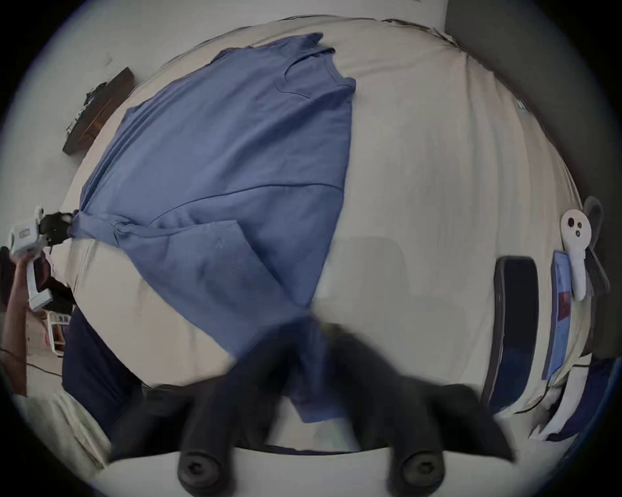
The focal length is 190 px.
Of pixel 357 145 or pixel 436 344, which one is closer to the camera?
pixel 436 344

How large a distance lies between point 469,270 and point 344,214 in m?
0.113

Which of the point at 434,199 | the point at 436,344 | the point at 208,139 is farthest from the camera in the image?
the point at 208,139

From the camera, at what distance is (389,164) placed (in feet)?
0.460

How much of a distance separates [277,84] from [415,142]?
186 mm

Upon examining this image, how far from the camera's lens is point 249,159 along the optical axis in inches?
6.07

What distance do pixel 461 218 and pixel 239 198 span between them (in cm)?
18.3

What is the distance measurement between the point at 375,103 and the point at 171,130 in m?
0.272

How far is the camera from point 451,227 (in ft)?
0.404

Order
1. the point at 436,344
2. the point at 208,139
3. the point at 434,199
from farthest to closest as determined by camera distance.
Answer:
the point at 208,139 > the point at 434,199 > the point at 436,344

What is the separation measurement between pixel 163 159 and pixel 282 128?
6.03 inches

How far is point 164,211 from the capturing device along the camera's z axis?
14.7 centimetres

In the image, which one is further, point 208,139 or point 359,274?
point 208,139

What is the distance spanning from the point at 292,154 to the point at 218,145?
0.083m

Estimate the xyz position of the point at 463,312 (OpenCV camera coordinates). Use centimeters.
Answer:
(12.0, 5.1, 10.9)

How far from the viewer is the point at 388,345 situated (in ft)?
0.379

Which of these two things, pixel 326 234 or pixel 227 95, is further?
pixel 227 95

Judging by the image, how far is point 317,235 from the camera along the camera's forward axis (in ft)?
0.439

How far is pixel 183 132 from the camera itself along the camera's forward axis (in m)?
0.173

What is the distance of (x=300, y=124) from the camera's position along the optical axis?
16.1 cm

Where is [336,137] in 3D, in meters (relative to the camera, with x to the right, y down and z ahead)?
(0.024, -0.102, 0.151)

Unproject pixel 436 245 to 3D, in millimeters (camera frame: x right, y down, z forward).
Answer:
(95, -2, 121)

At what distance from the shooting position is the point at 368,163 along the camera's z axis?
14.2 centimetres
